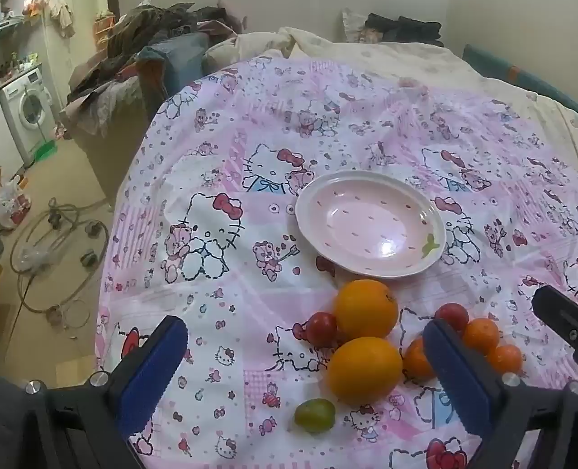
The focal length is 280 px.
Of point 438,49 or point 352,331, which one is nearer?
point 352,331

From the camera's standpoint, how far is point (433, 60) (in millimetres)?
1017

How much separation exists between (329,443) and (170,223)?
0.973ft

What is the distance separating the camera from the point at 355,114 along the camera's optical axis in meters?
0.565

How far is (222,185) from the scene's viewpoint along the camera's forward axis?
0.373 m

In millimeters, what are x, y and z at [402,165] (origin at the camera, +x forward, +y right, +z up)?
(458, 201, 125)

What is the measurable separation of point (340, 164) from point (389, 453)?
0.402 meters

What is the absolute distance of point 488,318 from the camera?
25.3 centimetres

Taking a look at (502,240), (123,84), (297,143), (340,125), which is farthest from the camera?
(123,84)

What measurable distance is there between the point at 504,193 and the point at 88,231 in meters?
1.434

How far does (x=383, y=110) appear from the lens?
0.562 meters

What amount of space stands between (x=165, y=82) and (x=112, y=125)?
0.347 meters

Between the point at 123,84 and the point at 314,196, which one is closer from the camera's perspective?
the point at 314,196

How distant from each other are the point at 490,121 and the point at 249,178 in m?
0.740

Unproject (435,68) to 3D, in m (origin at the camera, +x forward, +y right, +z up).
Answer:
(0.979, 0.658, 0.769)

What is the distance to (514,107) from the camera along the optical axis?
2.347 ft

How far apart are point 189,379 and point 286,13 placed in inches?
66.34

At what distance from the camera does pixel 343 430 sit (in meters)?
0.183

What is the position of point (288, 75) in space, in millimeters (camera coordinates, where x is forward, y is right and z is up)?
(683, -7, 442)

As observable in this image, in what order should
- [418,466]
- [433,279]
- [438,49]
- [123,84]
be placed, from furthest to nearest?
[438,49]
[123,84]
[433,279]
[418,466]

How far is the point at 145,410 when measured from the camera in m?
0.067

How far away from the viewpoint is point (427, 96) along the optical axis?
58.3 centimetres
